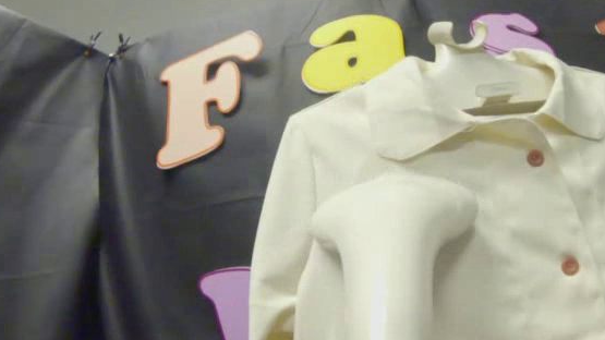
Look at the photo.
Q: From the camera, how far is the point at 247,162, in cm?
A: Roughly 70.5 cm.
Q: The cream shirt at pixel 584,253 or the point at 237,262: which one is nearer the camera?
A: The cream shirt at pixel 584,253 is the nearer one.
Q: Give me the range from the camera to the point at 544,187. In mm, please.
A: I'd estimate 225 mm.
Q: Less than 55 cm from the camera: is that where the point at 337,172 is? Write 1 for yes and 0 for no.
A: 1
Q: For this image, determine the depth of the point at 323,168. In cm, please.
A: It's 28.3 cm away.
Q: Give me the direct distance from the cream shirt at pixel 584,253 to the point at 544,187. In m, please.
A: It comes to 0.066 m.
